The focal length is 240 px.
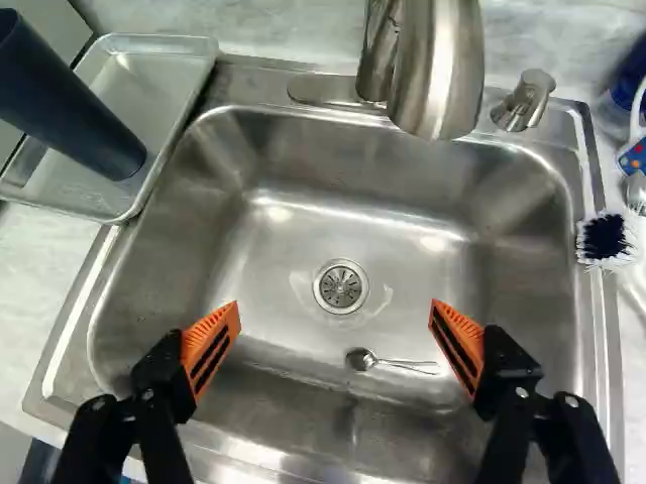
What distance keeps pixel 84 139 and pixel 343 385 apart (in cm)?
50.0

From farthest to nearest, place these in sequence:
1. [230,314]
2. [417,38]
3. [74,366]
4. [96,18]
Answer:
[96,18]
[74,366]
[230,314]
[417,38]

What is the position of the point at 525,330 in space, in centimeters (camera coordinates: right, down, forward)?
(25.3, 10.4, 31.4)

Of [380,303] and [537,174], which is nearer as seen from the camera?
[537,174]

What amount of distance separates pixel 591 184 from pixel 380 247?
0.322 metres

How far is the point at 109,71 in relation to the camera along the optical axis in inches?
15.75

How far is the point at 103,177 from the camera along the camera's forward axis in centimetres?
33.4

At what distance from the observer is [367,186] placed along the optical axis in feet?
1.525

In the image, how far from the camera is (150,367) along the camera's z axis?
110 mm

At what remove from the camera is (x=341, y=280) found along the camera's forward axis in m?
0.491

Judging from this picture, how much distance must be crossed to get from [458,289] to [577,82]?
0.363 m

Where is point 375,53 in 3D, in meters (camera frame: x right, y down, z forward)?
(0.048, -0.221, 0.266)

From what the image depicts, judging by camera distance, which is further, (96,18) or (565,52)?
(96,18)

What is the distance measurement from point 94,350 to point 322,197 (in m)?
0.418

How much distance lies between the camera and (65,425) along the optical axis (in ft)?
0.809

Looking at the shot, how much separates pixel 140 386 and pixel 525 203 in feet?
1.545

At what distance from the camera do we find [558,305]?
275mm

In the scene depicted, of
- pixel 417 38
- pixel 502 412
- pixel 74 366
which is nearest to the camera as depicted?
pixel 502 412

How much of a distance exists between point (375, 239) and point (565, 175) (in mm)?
302

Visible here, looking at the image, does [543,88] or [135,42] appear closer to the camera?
[543,88]

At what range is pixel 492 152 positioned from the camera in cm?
34.2

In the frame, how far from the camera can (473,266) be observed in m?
0.454

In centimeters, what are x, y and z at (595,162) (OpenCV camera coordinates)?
(35.6, -12.0, 31.6)
